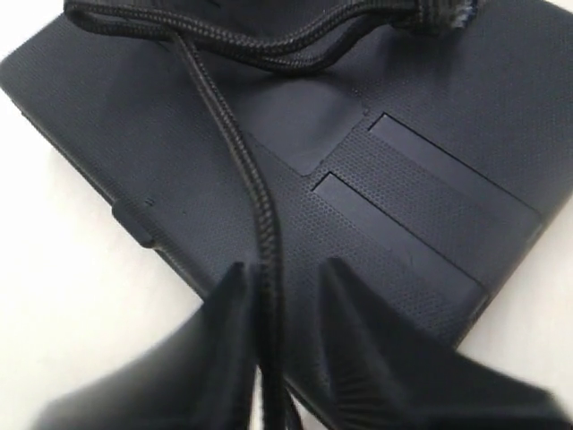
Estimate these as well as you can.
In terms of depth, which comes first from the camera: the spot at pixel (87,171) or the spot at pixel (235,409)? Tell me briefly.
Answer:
Closer: the spot at pixel (235,409)
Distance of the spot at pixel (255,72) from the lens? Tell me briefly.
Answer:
Looks like 0.171 meters.
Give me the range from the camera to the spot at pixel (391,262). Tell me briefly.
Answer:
0.134 meters, roughly.
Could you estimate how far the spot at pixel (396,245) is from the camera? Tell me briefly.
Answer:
Looks like 0.136 meters.
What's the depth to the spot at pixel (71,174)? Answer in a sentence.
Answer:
I'd estimate 0.277 meters.
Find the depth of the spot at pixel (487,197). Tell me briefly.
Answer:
0.138 meters from the camera.
